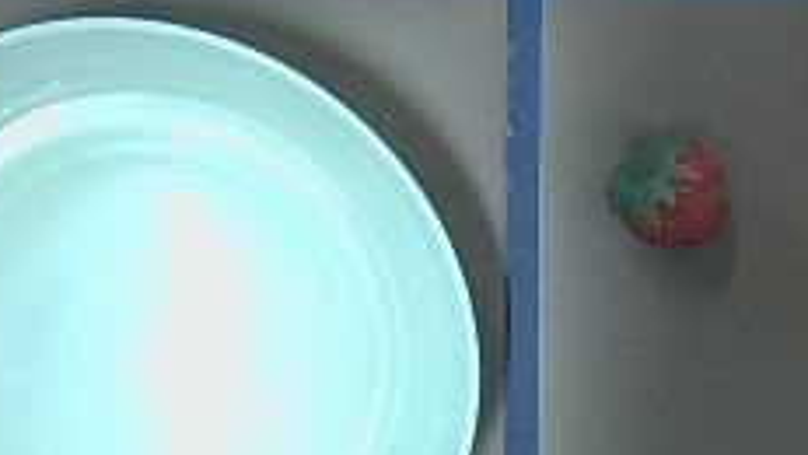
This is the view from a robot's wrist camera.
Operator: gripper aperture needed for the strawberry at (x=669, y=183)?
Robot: 0.032 metres
